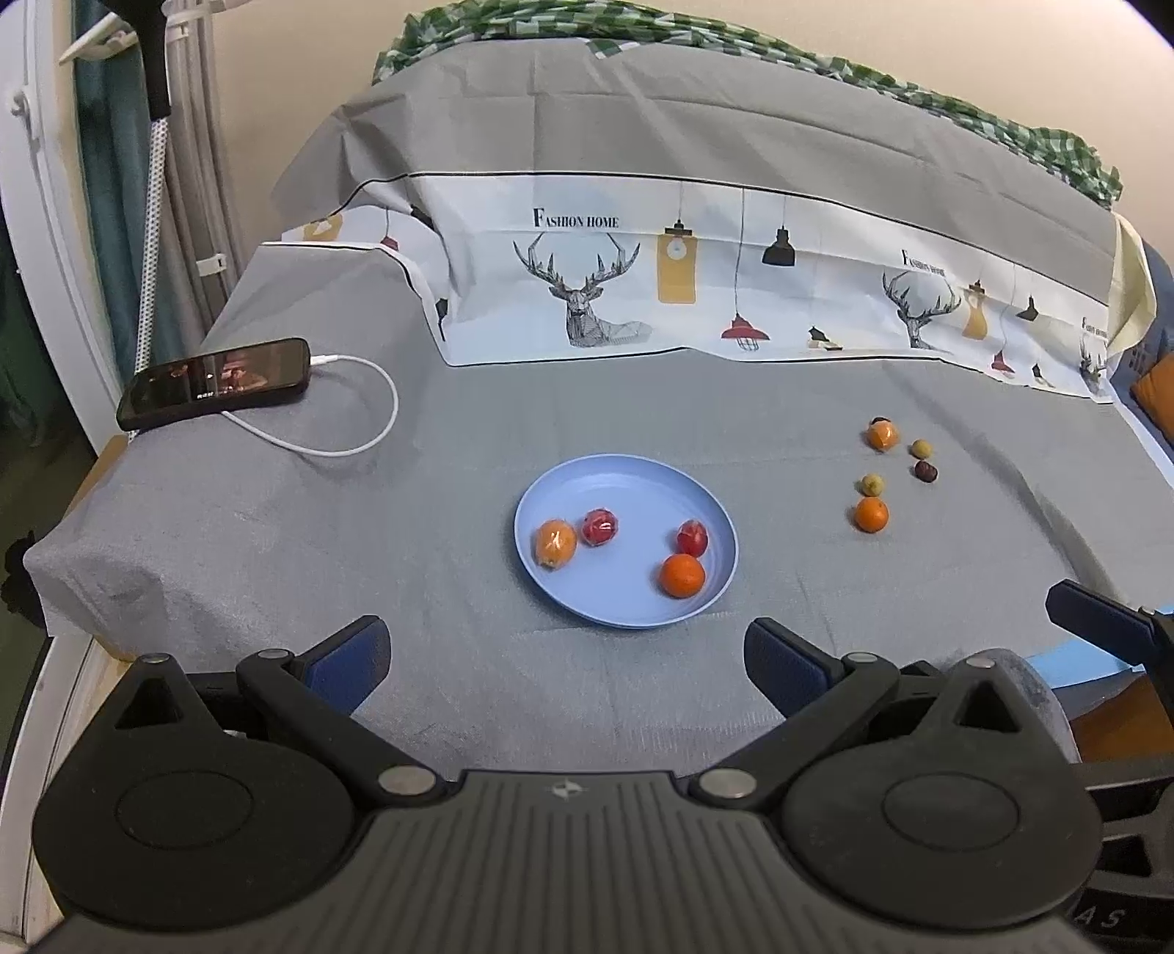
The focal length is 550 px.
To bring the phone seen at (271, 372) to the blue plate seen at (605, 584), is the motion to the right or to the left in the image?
Right.
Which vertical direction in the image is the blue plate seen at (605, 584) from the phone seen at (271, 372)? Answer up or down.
Down.
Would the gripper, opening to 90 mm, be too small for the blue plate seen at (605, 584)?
Yes.
